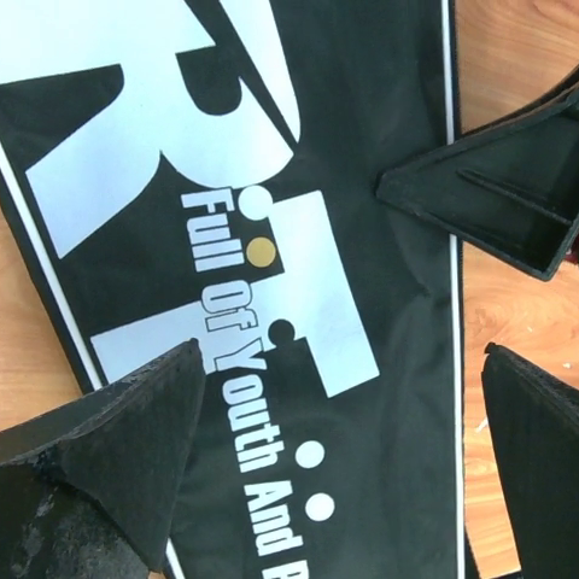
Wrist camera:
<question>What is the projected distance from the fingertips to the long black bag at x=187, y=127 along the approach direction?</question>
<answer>8.6 cm</answer>
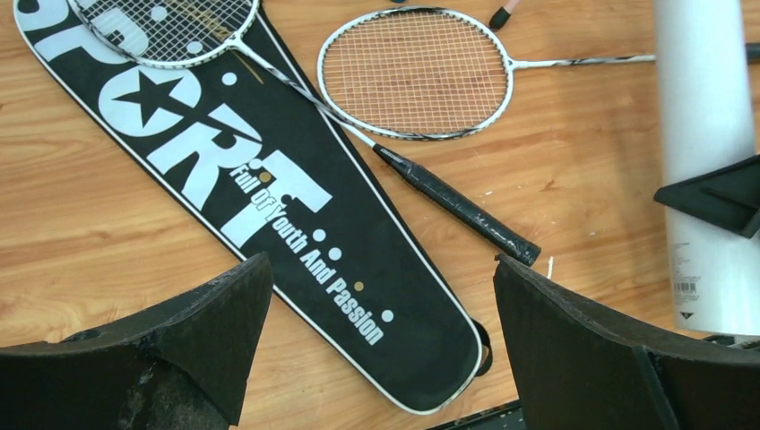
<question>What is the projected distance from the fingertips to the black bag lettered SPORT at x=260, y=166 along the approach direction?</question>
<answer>21.6 cm</answer>
